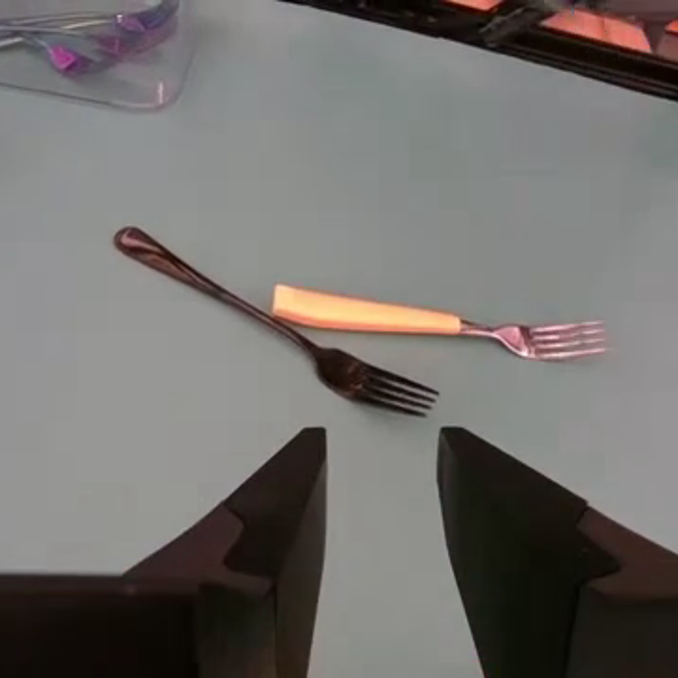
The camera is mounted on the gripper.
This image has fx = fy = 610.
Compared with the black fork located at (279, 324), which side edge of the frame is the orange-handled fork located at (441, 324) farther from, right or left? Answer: left
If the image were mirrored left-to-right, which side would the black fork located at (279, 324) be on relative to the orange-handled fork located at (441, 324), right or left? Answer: right
